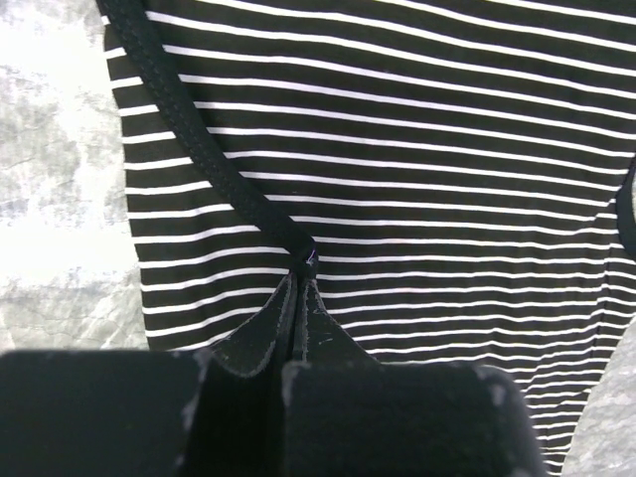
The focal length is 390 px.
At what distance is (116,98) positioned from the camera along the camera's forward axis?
14.6cm

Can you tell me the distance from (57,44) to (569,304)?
11.78 inches

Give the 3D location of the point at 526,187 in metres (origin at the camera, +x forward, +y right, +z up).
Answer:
(0.204, 0.111, 0.028)

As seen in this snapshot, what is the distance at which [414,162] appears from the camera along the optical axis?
0.603 feet

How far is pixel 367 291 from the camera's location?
0.20 m

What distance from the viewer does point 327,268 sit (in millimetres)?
192

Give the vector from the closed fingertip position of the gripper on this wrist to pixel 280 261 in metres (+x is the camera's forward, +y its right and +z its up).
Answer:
(0.034, -0.011, 0.008)

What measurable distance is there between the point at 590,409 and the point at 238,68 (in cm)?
34.3

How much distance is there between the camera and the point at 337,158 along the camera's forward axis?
174 mm

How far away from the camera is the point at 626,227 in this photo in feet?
0.76

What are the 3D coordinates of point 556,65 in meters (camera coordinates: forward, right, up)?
(0.183, 0.114, 0.084)

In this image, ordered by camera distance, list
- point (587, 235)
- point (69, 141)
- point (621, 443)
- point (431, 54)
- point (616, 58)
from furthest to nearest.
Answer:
point (621, 443)
point (587, 235)
point (616, 58)
point (431, 54)
point (69, 141)

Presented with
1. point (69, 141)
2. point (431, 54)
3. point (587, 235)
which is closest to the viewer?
point (69, 141)

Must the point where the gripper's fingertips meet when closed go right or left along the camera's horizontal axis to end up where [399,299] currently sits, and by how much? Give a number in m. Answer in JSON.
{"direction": "right", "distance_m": 0.051}

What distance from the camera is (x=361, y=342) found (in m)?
0.21

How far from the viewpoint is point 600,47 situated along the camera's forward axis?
0.606ft

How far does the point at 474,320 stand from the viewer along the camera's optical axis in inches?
9.04

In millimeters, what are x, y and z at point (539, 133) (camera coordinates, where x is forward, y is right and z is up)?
(193, 112, 54)

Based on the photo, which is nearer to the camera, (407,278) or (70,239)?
(70,239)

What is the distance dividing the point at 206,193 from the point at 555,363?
25.5 centimetres

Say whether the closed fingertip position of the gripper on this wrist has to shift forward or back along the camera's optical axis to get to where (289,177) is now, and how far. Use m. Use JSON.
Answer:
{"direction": "forward", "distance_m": 0.022}

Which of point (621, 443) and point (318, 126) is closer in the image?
point (318, 126)

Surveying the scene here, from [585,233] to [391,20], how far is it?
6.66 inches

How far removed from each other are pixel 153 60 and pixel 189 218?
0.203 ft

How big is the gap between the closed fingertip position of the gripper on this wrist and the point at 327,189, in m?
0.05

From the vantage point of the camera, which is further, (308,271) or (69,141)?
(308,271)
